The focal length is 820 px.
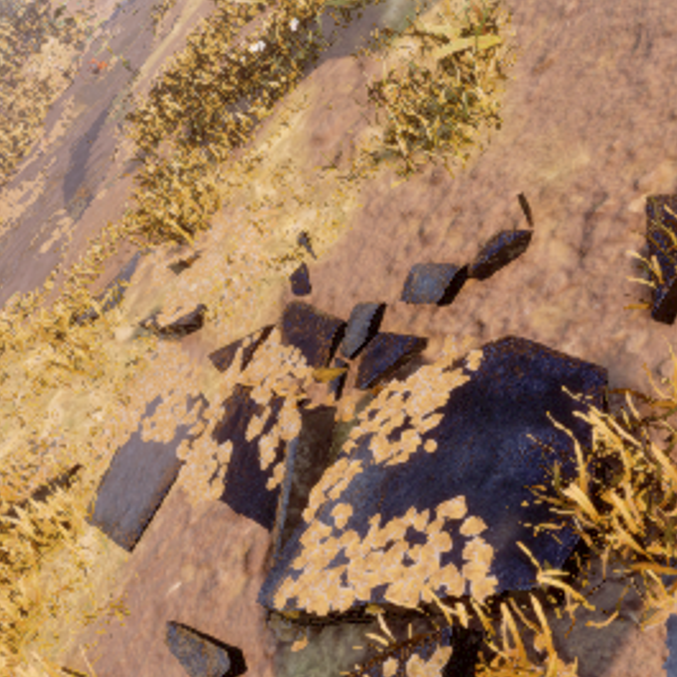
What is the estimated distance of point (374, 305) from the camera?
7347 mm

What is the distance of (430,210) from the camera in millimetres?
7765

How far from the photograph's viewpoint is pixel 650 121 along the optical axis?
6.15 metres

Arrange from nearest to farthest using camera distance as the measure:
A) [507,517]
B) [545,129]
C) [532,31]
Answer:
[507,517] → [545,129] → [532,31]

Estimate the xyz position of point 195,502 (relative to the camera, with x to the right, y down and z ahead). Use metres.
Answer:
(-1.26, 1.50, 7.75)

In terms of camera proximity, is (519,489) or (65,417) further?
(65,417)

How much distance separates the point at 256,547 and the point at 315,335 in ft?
6.71

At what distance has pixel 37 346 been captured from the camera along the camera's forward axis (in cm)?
1260

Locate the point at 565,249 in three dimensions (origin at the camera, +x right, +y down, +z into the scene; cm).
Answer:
(175, -68, 603)

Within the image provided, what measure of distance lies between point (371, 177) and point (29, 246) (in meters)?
13.7

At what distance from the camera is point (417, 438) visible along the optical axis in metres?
5.76

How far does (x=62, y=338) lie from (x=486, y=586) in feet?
30.1

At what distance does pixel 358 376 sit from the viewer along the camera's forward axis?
22.7 feet

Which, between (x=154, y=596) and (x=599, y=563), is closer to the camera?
(x=599, y=563)

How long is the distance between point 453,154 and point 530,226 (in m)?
1.59

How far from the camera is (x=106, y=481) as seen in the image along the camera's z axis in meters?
9.33

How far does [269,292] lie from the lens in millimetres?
8962

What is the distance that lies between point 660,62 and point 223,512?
5353mm

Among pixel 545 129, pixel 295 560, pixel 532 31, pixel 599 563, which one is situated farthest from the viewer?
pixel 532 31

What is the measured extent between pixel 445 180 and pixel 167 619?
466cm

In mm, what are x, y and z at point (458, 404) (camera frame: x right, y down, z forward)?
(880, 469, 5745)

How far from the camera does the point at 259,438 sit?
739cm
